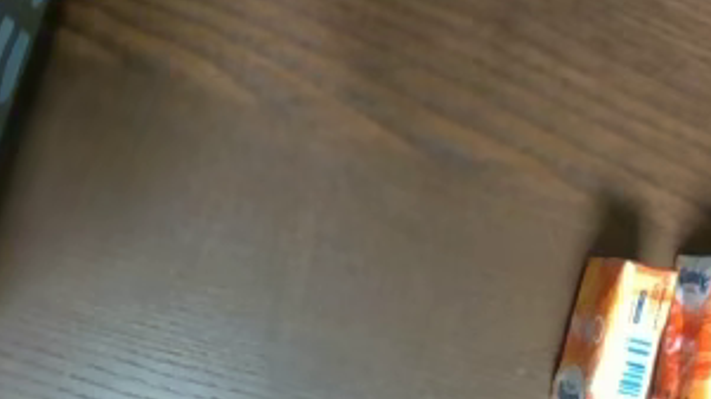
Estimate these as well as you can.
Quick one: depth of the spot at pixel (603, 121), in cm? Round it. approx. 36 centimetres
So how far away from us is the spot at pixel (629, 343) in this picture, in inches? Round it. approx. 12 inches
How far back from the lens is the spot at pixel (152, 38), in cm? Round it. approx. 34 centimetres
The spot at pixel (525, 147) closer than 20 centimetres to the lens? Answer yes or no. no
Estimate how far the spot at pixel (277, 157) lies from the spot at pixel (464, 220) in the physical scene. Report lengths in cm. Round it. approx. 9 centimetres
